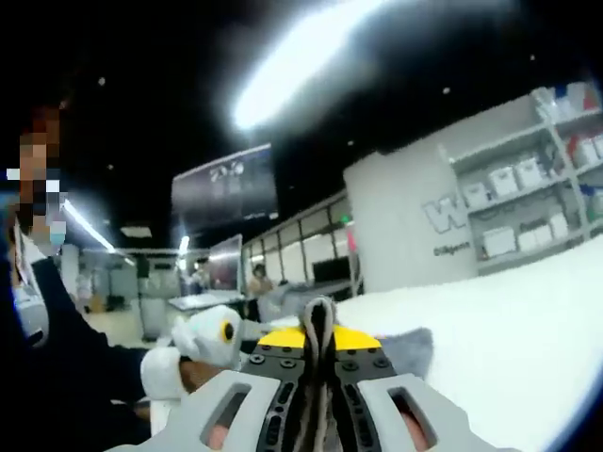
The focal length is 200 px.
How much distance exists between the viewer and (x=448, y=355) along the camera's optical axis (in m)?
0.24

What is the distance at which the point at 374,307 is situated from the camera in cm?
77.5

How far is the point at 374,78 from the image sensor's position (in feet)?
5.58

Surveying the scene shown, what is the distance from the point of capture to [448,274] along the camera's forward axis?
2225 mm

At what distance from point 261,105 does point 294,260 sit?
4.10m

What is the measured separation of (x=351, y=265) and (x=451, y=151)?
2.32 metres

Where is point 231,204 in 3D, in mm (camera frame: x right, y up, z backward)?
(-359, 126, -802)

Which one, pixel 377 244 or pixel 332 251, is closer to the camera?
pixel 377 244

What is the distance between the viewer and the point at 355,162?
11.018ft

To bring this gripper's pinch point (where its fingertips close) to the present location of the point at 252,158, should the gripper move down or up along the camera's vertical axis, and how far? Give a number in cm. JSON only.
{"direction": "up", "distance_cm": 39.1}

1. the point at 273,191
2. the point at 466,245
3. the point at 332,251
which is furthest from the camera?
the point at 332,251

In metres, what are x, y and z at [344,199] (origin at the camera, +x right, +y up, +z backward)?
(0.626, 0.742, -4.184)

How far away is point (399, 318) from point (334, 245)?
3791mm

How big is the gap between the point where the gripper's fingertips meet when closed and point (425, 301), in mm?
685

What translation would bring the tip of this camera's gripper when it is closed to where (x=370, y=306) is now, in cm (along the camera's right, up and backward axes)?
(23.3, -26.2, -68.6)

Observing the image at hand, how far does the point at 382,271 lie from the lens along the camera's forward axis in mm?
2924

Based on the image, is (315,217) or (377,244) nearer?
(377,244)

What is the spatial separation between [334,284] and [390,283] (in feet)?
2.81

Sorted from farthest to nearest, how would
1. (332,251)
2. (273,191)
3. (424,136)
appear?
(332,251), (424,136), (273,191)

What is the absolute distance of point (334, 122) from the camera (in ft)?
8.05

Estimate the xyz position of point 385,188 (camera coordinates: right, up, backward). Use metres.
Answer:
(1.114, 0.712, -2.958)

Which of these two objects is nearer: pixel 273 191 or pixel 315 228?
pixel 273 191

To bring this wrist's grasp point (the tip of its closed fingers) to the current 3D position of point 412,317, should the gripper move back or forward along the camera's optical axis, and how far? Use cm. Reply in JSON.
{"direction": "forward", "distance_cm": 38.0}

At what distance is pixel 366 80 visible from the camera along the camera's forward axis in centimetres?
173.6

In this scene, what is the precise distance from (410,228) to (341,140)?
1676mm

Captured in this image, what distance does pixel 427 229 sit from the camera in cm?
249.0

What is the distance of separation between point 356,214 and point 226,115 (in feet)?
8.10
